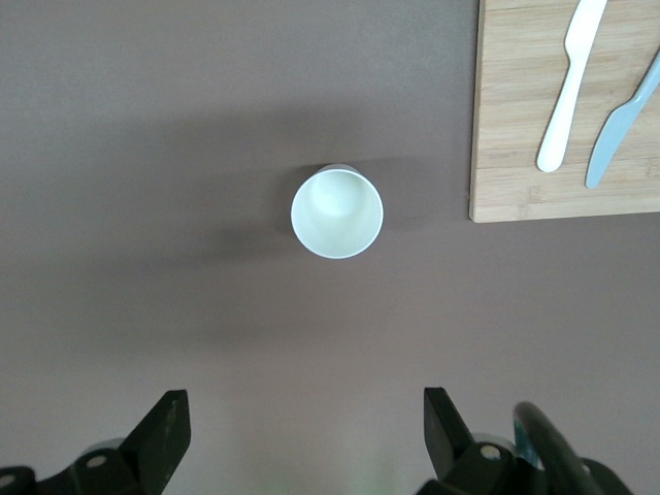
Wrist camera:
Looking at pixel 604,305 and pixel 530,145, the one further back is pixel 604,305.
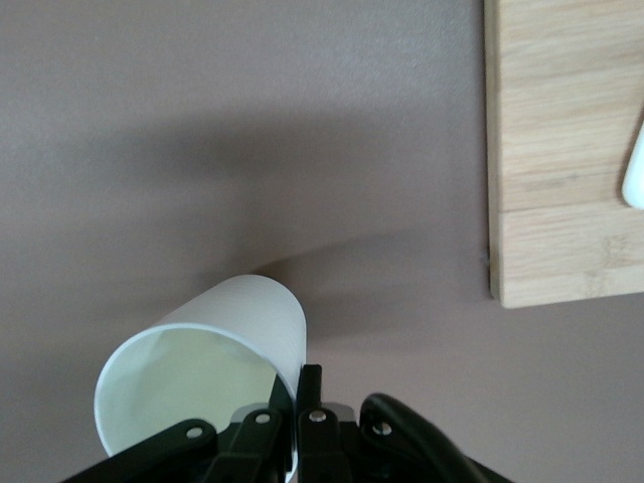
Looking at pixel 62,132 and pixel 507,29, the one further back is pixel 62,132.
